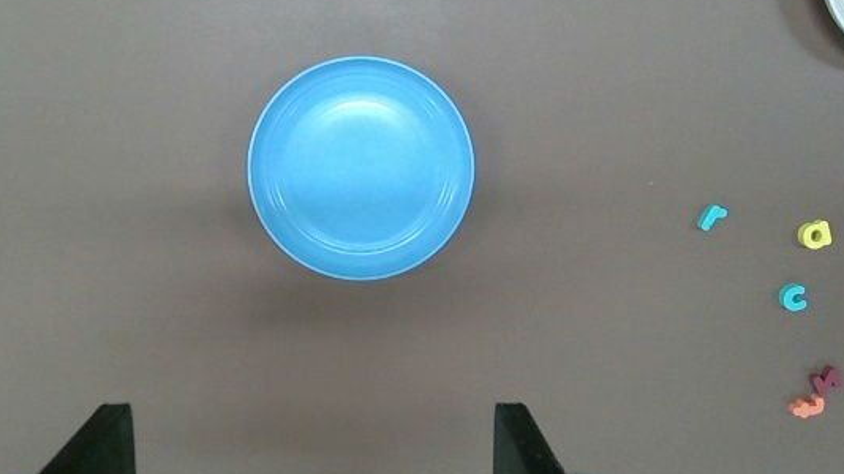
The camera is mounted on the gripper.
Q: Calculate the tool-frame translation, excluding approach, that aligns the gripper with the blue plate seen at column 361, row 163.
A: right: 16 millimeters, then up: 48 millimeters
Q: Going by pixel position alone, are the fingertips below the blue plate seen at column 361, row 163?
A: yes
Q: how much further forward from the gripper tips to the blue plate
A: 395 millimeters
